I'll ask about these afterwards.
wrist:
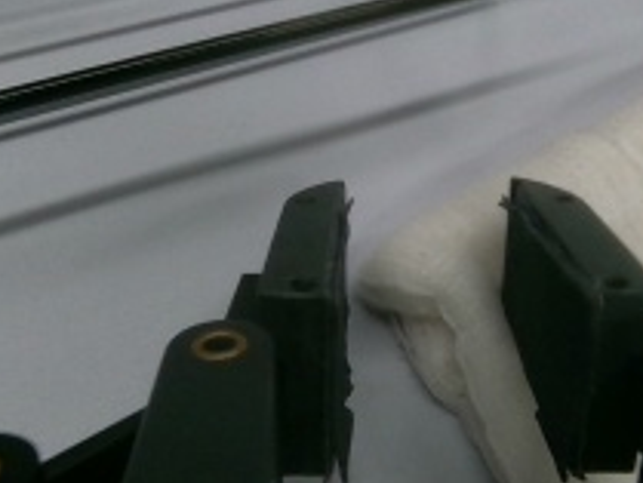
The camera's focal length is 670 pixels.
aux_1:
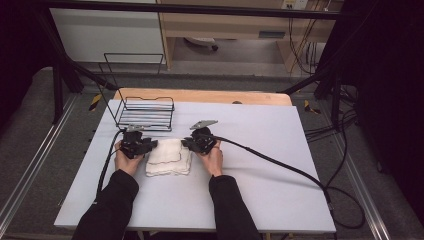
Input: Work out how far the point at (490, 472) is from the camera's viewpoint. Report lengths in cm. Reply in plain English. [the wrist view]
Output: The depth is 10.6 cm.
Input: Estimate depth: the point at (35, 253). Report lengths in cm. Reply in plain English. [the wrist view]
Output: Estimated at 11.7 cm.
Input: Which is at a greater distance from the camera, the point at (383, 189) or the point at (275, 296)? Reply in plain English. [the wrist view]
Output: The point at (383, 189) sits farther back.
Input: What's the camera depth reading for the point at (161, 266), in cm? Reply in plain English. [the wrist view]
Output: I'd say 11.7 cm.
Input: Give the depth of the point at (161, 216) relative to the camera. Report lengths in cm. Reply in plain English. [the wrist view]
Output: Somewhere near 12.2 cm.
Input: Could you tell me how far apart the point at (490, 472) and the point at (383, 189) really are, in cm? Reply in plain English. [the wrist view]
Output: Looks like 5.3 cm.
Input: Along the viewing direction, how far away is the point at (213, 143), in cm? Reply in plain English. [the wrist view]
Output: The depth is 13.0 cm.
